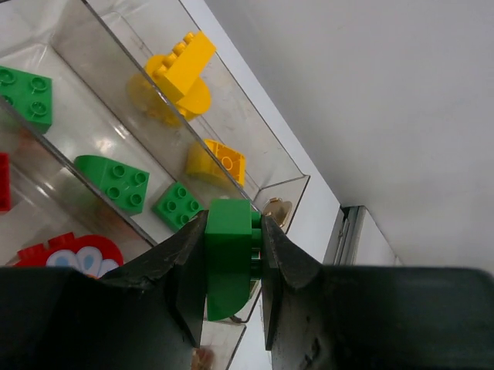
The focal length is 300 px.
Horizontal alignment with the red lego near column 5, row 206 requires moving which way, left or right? left
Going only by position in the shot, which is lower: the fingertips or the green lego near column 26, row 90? the fingertips
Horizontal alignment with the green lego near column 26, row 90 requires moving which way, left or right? left
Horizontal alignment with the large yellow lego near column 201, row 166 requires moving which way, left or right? left
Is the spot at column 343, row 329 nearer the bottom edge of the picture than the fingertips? yes
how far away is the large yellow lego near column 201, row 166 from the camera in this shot approximately 23.7 cm
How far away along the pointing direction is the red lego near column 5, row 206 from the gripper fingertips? approximately 1.8 cm
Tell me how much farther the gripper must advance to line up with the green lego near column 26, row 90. approximately 7.6 cm
